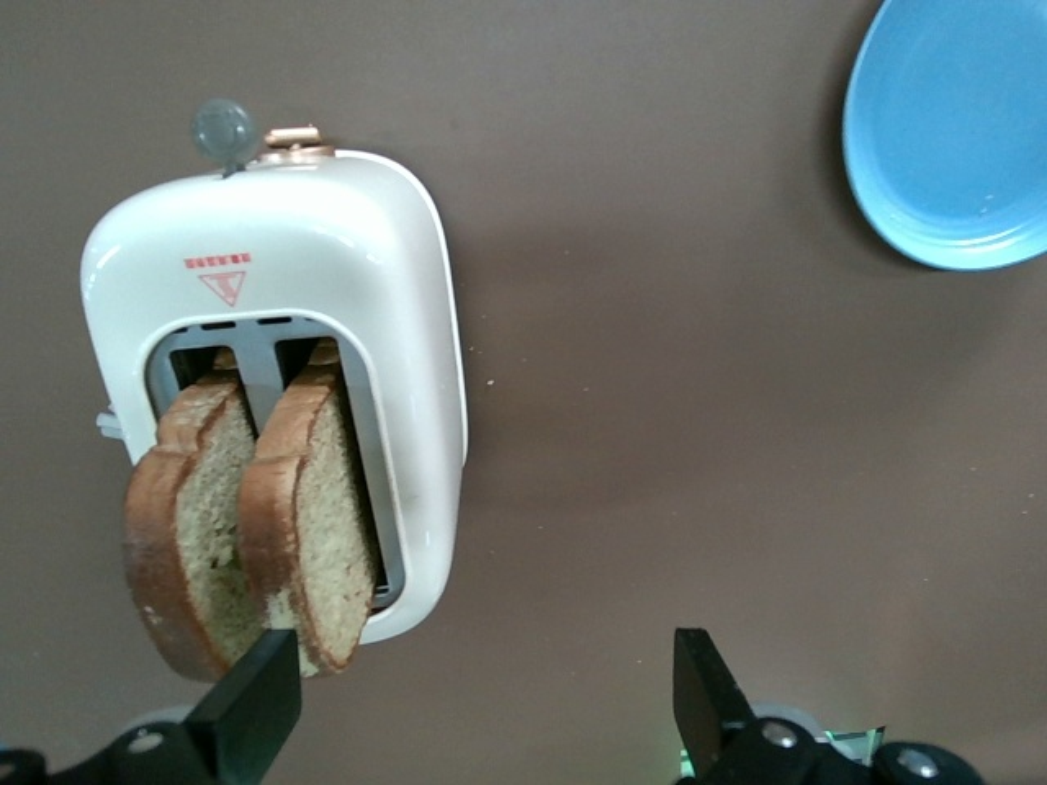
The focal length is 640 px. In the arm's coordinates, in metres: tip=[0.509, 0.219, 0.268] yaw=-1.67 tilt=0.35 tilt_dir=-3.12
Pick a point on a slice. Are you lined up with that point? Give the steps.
Slice: at (306, 548)
Where the gripper would land: (492, 317)
Gap right in the image ≈ -0.065 m
Gap up in the image ≈ -0.014 m
Image right, in the arm's axes = (cos(yaw), sin(yaw)) = (cos(-1.67), sin(-1.67)) = (-0.099, -0.995)
Image up, in the arm's axes = (-sin(yaw), cos(yaw)) = (0.995, -0.099)
Move = gap right × image right + gap up × image up = -0.065 × (-0.099, -0.995) + (-0.014) × (0.995, -0.099) = (-0.007, 0.066) m
New position = tip + move = (0.509, 0.219) + (-0.007, 0.066) = (0.502, 0.285) m
Length of the move = √((-0.007)² + 0.066²) = 0.066 m
Lined up (within 0.02 m)? 0.066 ≥ 0.02, so no
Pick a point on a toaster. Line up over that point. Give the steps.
Toaster: at (282, 252)
Where the gripper would land: (492, 317)
Gap right in the image ≈ -0.072 m
Gap up in the image ≈ 0.079 m
Image right, in the arm's axes = (cos(yaw), sin(yaw)) = (cos(-1.67), sin(-1.67)) = (-0.099, -0.995)
Image up, in the arm's axes = (-sin(yaw), cos(yaw)) = (0.995, -0.099)
Move = gap right × image right + gap up × image up = -0.072 × (-0.099, -0.995) + 0.079 × (0.995, -0.099) = (0.086, 0.064) m
New position = tip + move = (0.509, 0.219) + (0.086, 0.064) = (0.595, 0.283) m
Length of the move = √(0.086² + 0.064²) = 0.107 m
Lined up before moving (within 0.02 m)? 0.107 ≥ 0.02, so no
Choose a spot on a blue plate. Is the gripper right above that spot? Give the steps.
Blue plate: at (946, 90)
Where the gripper would land: (492, 317)
Gap right in the image ≈ 0.273 m
Gap up in the image ≈ 0.130 m
Image right, in the arm's axes = (cos(yaw), sin(yaw)) = (cos(-1.67), sin(-1.67)) = (-0.099, -0.995)
Image up, in the arm's axes = (-sin(yaw), cos(yaw)) = (0.995, -0.099)
Move = gap right × image right + gap up × image up = 0.273 × (-0.099, -0.995) + 0.130 × (0.995, -0.099) = (0.102, -0.285) m
New position = tip + move = (0.509, 0.219) + (0.102, -0.285) = (0.611, -0.066) m
Length of the move = √(0.102² + (-0.285)²) = 0.303 m
Lined up (within 0.02 m)? 0.303 ≥ 0.02, so no
